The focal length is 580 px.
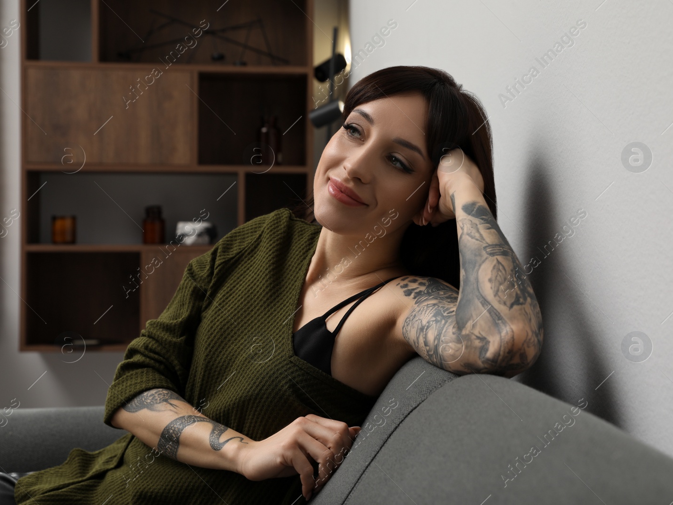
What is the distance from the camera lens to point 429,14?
61.1 inches

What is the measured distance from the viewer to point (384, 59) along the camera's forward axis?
7.20ft

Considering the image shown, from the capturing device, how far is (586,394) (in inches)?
29.7

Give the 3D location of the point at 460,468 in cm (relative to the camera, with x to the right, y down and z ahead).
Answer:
(11, 19, 51)

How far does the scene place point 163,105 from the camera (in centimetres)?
287

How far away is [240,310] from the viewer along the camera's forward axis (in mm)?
1080

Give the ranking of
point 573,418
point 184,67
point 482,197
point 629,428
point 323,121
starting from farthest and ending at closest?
point 184,67, point 323,121, point 482,197, point 629,428, point 573,418

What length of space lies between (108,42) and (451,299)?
2.90 m

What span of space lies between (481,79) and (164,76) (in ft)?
6.84

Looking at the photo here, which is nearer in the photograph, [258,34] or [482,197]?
[482,197]

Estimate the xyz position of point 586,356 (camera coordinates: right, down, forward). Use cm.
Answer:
(33, 14, 75)

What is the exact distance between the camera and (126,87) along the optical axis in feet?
9.38

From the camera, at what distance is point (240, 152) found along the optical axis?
126 inches

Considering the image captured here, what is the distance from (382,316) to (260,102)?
2.48 metres

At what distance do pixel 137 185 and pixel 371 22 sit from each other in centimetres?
158

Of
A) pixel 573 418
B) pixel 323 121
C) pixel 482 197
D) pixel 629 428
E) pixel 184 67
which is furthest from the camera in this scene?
pixel 184 67

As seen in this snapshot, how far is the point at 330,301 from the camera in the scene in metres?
1.04

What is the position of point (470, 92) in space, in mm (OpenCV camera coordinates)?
(296, -353, 1273)

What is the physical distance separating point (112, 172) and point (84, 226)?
1.38 feet

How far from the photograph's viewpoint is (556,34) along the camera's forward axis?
32.4 inches

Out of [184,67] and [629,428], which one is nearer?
[629,428]

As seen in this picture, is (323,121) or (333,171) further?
(323,121)

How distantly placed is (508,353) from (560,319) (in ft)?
0.69
